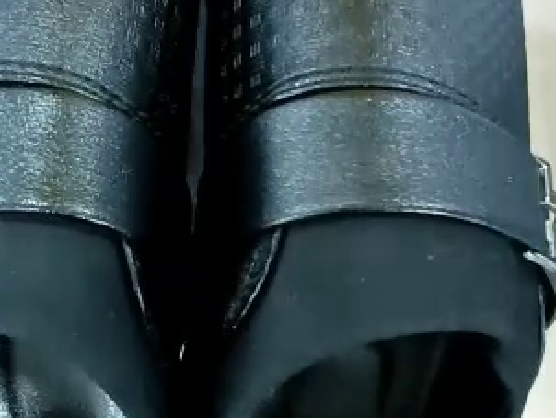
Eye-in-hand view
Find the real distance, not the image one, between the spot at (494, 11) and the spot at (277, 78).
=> ~4.5 centimeters.
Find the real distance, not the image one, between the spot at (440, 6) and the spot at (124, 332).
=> ~7.6 centimeters.
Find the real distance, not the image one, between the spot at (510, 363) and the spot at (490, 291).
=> ~1.5 centimeters.
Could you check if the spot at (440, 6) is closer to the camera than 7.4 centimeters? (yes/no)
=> No.
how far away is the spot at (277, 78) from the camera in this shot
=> ~11.1 centimeters.
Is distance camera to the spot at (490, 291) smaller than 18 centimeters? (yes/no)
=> Yes.
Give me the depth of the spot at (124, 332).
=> ~9.6 centimeters.
